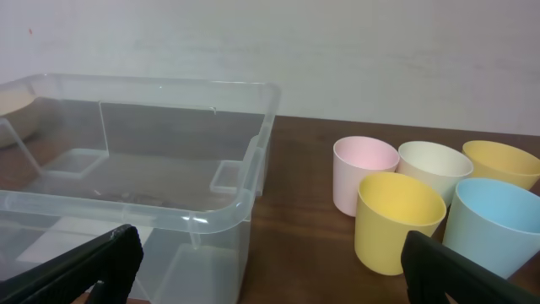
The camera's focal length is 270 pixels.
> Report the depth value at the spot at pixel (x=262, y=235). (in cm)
32
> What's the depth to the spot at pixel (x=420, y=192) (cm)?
27
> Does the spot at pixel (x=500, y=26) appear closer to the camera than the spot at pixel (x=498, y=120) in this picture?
Yes
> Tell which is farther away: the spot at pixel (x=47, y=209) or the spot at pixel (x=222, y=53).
spot at pixel (x=222, y=53)
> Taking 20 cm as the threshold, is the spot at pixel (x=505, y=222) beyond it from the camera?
Yes
